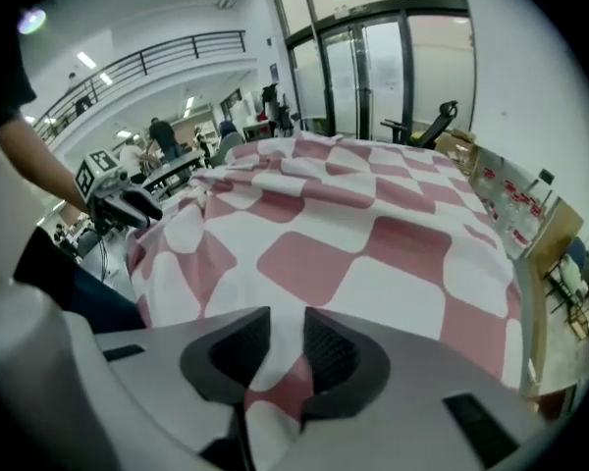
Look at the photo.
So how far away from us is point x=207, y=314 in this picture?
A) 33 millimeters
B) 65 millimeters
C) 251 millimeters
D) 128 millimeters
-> D
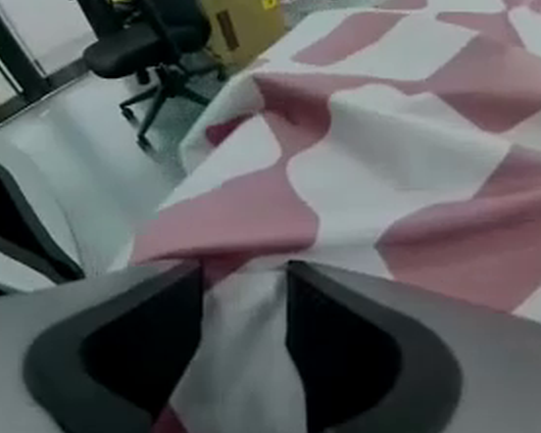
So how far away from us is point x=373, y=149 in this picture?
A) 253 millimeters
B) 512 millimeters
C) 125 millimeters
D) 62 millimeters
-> C
